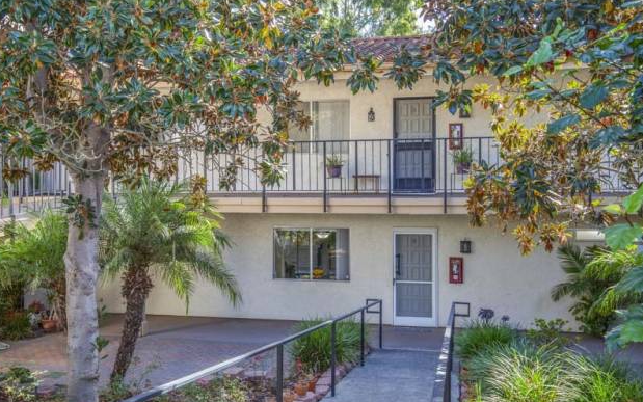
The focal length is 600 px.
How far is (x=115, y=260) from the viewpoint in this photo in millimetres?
9259

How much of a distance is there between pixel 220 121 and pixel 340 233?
802 centimetres

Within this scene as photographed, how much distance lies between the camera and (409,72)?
658cm

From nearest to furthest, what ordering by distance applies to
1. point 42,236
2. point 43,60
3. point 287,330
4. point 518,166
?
1. point 43,60
2. point 518,166
3. point 42,236
4. point 287,330

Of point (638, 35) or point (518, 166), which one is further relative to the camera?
point (518, 166)

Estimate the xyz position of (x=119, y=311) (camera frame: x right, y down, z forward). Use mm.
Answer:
(-5342, 2922, 16012)

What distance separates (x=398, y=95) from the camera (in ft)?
46.5

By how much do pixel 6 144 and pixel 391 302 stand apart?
10.4 m

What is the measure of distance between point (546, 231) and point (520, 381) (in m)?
2.29

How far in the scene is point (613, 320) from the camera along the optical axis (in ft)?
39.3

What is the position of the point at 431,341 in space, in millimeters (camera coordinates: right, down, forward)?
(2283, 2906, 12360)

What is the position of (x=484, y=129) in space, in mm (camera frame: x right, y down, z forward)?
(3732, -1639, 13654)

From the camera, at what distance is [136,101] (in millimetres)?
5502

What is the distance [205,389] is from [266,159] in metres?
3.02

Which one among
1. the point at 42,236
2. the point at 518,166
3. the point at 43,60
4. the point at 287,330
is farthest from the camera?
the point at 287,330

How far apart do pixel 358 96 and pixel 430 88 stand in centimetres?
170

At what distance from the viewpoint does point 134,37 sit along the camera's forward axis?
552 cm

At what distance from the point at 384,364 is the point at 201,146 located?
4.98 metres

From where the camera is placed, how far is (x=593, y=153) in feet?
23.8

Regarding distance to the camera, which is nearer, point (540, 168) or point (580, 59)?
point (580, 59)

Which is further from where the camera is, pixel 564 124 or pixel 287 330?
pixel 287 330

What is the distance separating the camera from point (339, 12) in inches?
936

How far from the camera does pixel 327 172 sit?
46.4ft
